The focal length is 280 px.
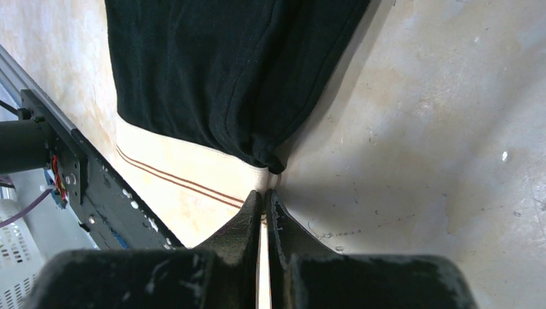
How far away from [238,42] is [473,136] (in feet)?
0.363

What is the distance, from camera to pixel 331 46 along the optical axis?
0.113 meters

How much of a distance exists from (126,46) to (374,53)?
0.184 m

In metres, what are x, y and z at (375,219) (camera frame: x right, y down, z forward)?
(0.044, 0.027, 0.119)

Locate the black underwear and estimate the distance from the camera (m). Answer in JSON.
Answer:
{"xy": [212, 64], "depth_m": 0.156}

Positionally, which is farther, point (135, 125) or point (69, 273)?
point (135, 125)

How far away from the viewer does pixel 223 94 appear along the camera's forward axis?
0.500 feet

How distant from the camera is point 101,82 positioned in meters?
0.254

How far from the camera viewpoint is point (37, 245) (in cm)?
54.9

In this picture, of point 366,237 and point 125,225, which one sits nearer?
point 366,237

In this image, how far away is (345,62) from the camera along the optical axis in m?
0.113

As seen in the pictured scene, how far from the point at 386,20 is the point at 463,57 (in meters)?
0.029

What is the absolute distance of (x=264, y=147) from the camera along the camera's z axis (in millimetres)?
141

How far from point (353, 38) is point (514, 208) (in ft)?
0.266

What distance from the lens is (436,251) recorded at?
106mm

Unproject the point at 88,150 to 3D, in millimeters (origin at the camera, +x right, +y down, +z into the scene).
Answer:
(-204, -7, 305)

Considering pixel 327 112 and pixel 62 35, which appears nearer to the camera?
pixel 327 112

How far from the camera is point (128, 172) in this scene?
258 millimetres
